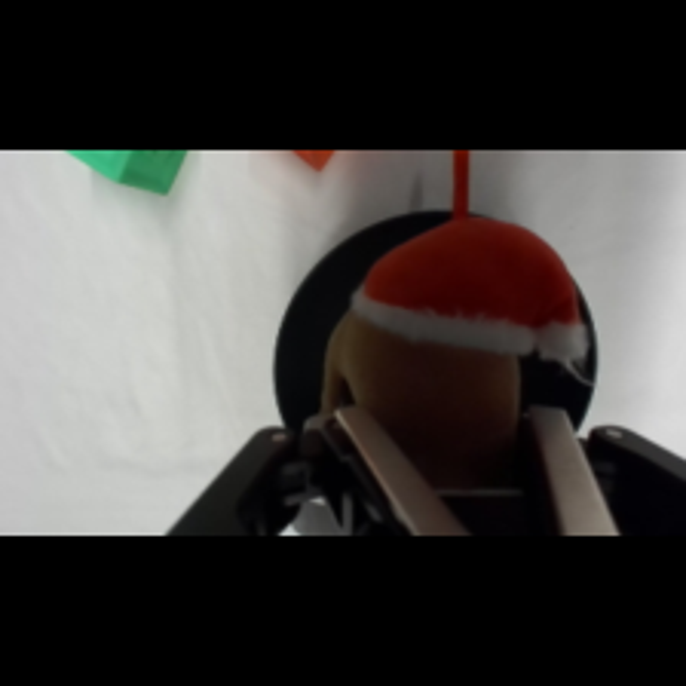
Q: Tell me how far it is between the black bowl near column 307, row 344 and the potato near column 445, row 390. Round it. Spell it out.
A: twelve centimetres
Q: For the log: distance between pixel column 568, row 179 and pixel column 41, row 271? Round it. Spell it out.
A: thirty-six centimetres
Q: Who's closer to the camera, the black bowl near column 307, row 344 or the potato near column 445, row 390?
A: the potato
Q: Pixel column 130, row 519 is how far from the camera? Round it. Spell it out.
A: thirty-one centimetres
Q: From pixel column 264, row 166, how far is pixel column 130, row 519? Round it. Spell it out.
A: thirty centimetres
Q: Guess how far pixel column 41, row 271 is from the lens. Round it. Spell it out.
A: twenty-six centimetres
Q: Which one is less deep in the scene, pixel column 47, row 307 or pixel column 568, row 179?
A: pixel column 568, row 179
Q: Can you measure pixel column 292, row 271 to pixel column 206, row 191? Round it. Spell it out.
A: eight centimetres
